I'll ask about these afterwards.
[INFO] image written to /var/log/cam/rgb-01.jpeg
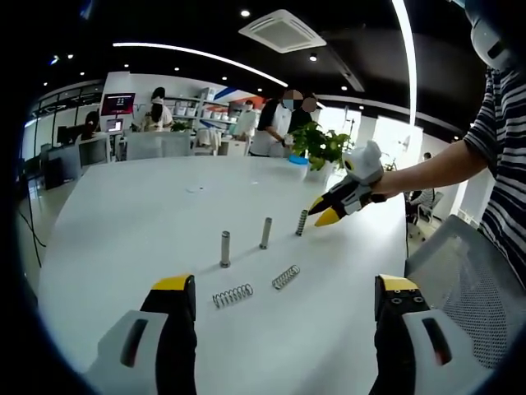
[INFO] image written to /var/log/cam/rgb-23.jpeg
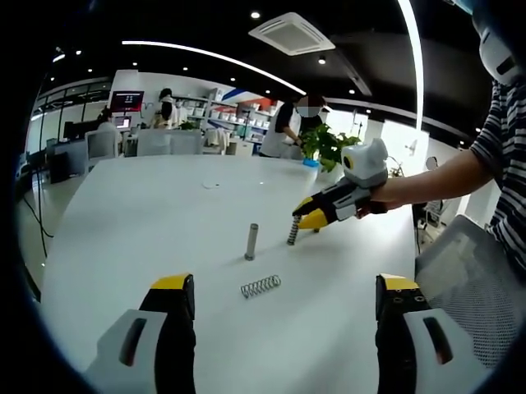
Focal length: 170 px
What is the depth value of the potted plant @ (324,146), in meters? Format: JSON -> {"result_m": 0.86}
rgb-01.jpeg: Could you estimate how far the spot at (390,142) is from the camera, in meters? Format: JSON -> {"result_m": 3.61}
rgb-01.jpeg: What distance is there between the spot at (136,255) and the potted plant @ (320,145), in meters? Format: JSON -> {"result_m": 0.86}
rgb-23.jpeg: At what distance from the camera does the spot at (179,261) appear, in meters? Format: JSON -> {"result_m": 0.20}
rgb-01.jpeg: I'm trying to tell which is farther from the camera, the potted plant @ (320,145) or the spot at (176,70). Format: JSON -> {"result": "spot at (176,70)"}
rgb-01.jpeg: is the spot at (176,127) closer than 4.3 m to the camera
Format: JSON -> {"result": true}
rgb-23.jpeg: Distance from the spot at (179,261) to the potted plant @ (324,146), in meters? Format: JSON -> {"result_m": 0.84}
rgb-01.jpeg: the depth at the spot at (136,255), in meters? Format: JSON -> {"result_m": 0.19}
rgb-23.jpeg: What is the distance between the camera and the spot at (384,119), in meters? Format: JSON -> {"result_m": 3.70}
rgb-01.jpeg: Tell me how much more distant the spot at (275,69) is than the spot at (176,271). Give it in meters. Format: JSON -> {"result_m": 3.18}
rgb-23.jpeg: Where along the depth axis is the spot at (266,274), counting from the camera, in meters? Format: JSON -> {"result_m": 0.23}
